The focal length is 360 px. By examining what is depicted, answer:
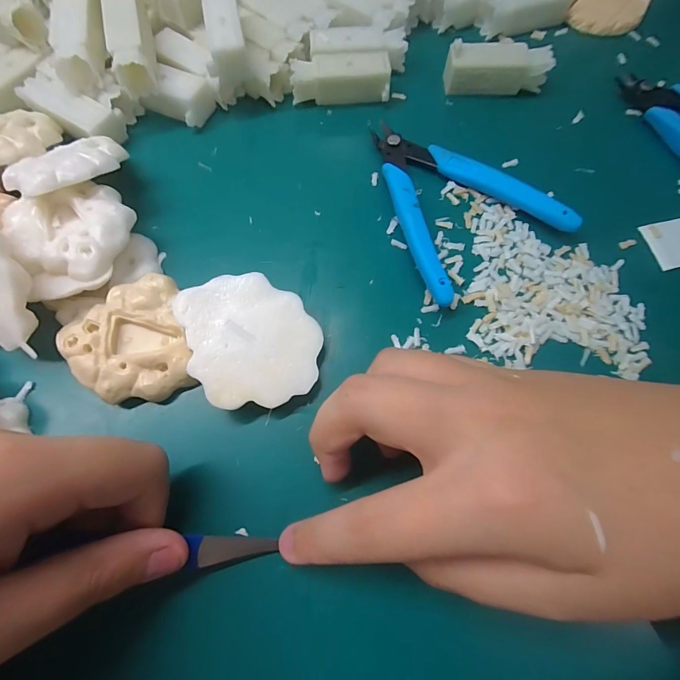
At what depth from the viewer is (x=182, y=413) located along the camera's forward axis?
16.7 cm

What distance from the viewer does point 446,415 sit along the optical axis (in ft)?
0.37

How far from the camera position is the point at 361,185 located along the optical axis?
0.689 ft

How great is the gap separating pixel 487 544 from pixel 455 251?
0.14 meters

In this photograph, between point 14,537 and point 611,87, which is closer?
point 14,537

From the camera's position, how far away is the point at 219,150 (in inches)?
8.67

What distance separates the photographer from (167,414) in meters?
0.17

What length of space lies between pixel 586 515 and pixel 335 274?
0.14m

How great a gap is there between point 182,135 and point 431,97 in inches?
6.32

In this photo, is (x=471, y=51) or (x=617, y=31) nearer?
(x=471, y=51)

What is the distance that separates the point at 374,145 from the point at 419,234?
76 mm

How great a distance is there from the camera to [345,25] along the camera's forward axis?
0.763ft

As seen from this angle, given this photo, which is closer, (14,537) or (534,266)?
(14,537)

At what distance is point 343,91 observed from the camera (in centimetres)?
22.3

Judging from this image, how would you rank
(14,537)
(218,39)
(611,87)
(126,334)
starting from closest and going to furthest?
(14,537) → (126,334) → (218,39) → (611,87)

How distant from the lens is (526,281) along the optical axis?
18.6cm

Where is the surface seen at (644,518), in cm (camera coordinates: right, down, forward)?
(8.1, 4.7, 9.5)

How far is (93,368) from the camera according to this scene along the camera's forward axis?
0.15m

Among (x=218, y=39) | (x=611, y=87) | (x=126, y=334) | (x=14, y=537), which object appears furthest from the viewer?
(x=611, y=87)

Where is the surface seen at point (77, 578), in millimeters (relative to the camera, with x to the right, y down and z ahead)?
(-79, 72, 108)

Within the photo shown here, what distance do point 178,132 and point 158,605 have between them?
0.25m

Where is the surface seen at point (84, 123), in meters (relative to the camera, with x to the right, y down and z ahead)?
(-0.144, -0.123, 0.202)

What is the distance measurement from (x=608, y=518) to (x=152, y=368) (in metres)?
0.17
